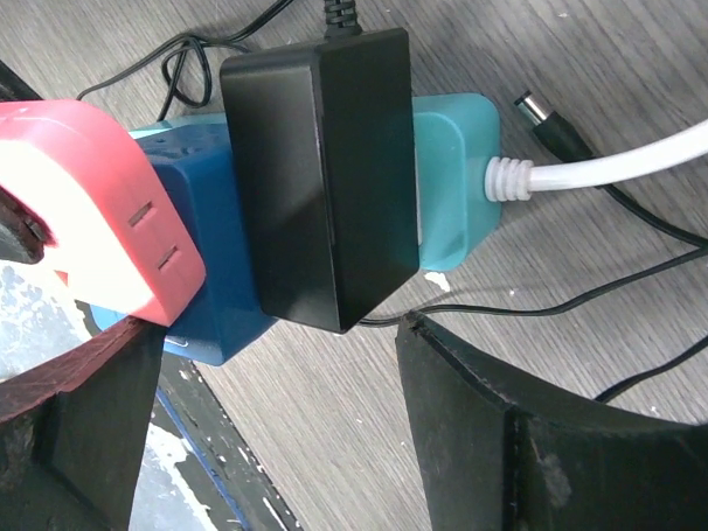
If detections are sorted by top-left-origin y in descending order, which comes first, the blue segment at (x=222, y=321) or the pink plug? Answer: the blue segment
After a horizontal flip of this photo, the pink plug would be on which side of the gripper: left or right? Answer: right
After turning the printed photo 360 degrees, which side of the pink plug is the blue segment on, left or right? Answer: right
